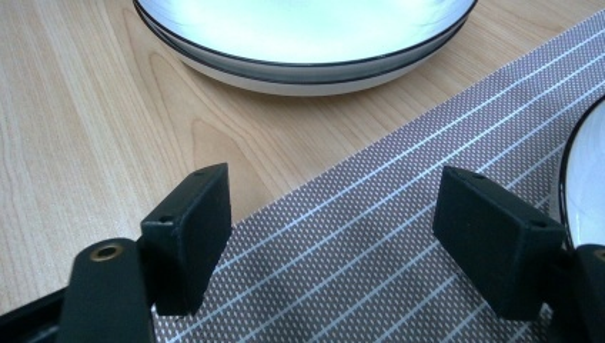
Which is further off, point (x=538, y=103) or point (x=73, y=306)? Answer in a sentence.
For point (x=538, y=103) versus point (x=73, y=306), the deeper object is point (x=538, y=103).
Which is further off, point (x=304, y=323) or point (x=428, y=219)? Answer in a sentence.
For point (x=304, y=323) versus point (x=428, y=219), the deeper object is point (x=428, y=219).
Which is further off, point (x=391, y=295) or point (x=541, y=67)? Answer in a sentence.
For point (x=391, y=295) versus point (x=541, y=67), the deeper object is point (x=541, y=67).
Less than 30cm from the camera: is that where point (x=52, y=252) is? Reply YES or NO.
YES.
Give an estimate of the distance between point (x=541, y=67) and point (x=538, y=103). Answer in a sentence.
The direct distance between point (x=541, y=67) and point (x=538, y=103) works out to 3.1cm.
